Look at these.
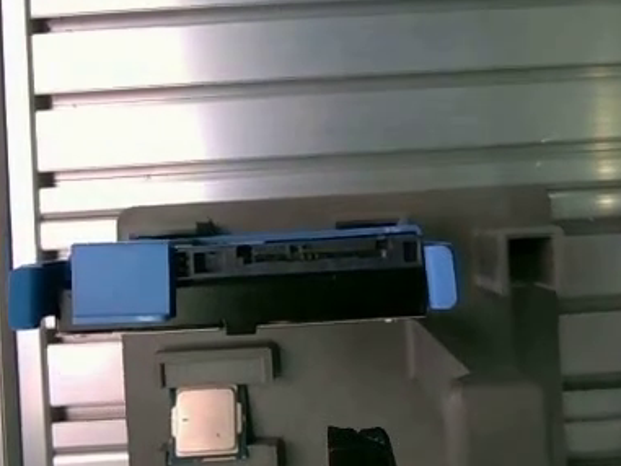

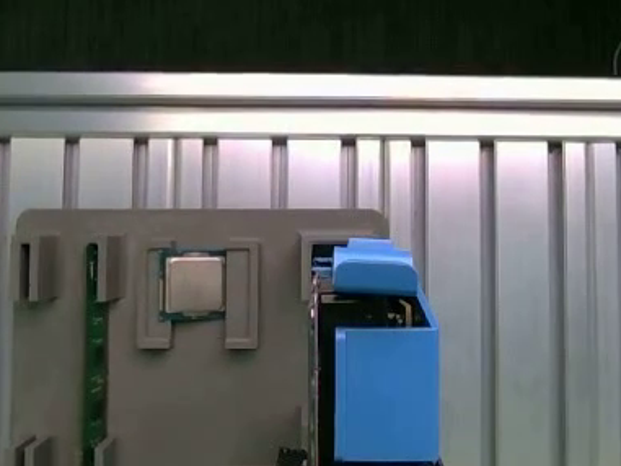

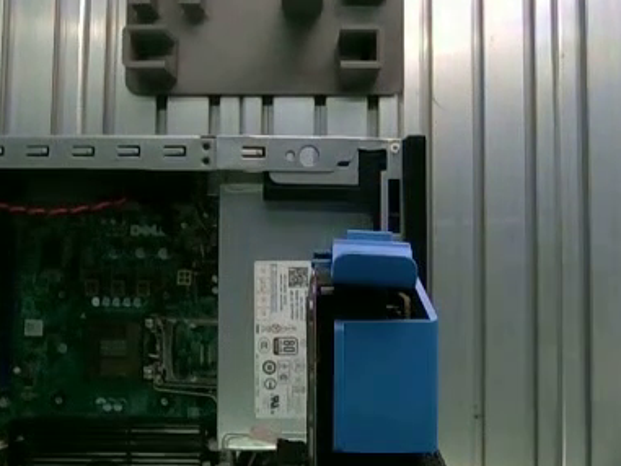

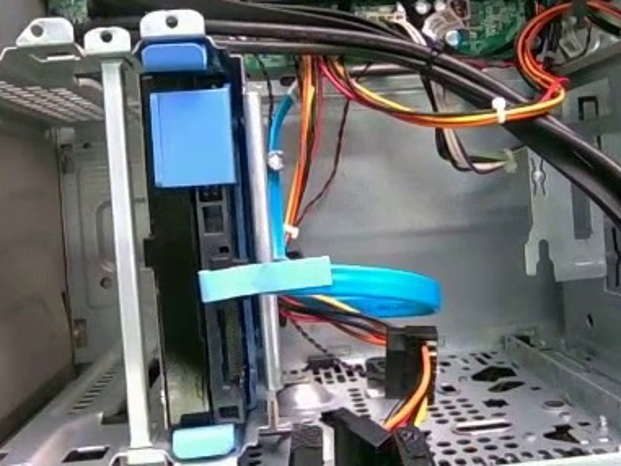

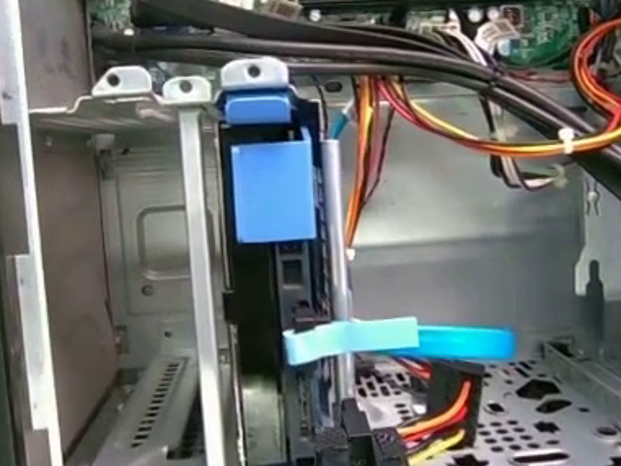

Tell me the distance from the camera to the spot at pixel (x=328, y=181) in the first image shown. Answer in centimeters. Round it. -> 33 cm
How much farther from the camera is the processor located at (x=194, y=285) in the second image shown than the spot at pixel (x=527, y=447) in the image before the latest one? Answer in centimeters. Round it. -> 14 cm
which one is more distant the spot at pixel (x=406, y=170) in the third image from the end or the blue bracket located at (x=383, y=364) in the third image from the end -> The spot at pixel (x=406, y=170) in the third image from the end
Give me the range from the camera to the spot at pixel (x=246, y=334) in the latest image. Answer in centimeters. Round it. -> 18 cm
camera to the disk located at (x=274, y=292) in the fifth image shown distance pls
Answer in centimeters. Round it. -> 18 cm
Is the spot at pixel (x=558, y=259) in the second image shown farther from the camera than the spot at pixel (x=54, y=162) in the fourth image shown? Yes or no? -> Yes
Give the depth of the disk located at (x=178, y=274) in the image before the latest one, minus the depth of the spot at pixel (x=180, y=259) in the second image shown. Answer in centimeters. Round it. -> -17 cm
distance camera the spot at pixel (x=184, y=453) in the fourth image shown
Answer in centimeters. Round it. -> 18 cm
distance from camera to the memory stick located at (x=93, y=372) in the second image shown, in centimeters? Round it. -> 34 cm
